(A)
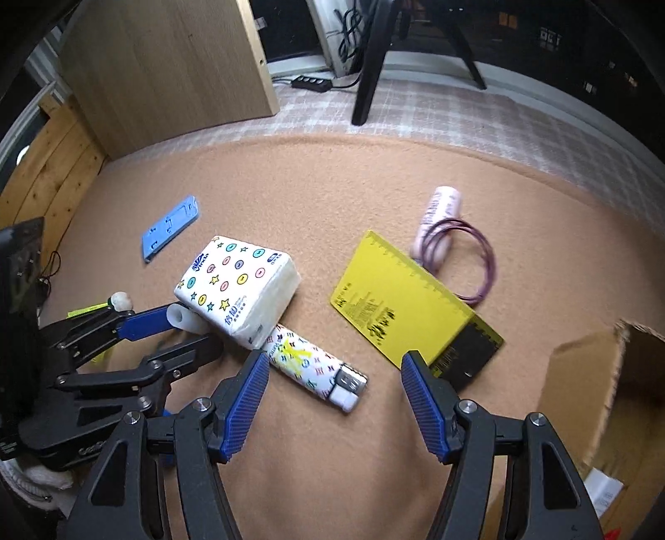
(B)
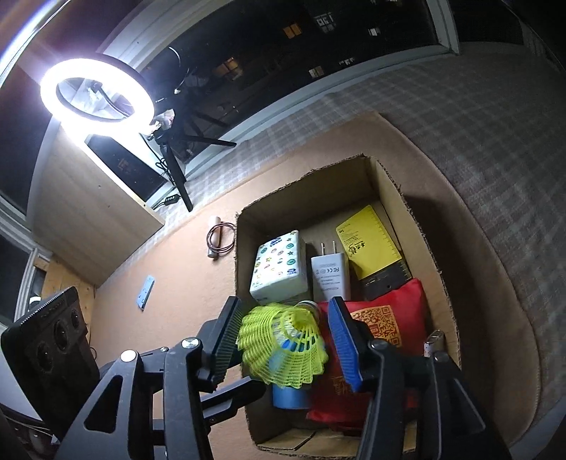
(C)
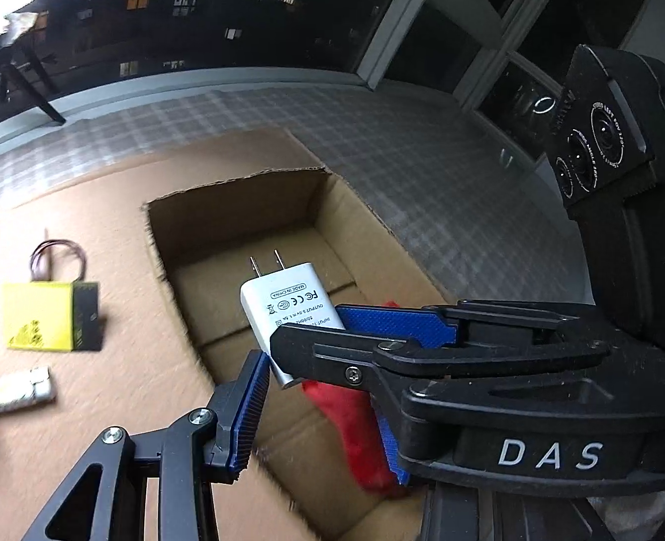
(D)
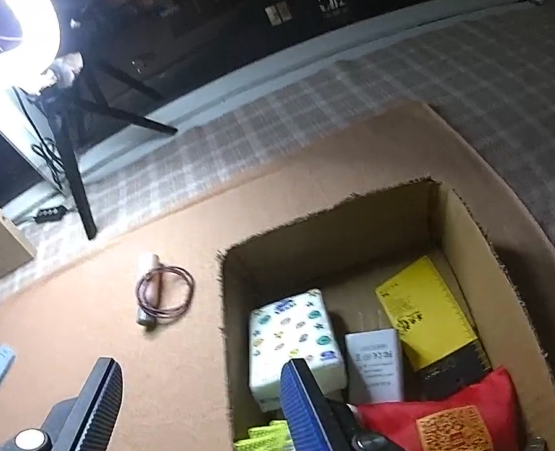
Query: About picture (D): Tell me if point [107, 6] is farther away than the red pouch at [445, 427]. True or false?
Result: true
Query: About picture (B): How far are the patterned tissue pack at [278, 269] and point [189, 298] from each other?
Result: 21.3 cm
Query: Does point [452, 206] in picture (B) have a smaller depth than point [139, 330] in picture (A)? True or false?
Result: false
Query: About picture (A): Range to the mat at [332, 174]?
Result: 19.2 cm
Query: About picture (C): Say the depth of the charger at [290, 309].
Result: 12.6 cm
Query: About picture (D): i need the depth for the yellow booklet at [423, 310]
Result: 25.0 cm
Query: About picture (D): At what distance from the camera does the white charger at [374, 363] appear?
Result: 21.9 cm
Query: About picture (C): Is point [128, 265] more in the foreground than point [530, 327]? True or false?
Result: false
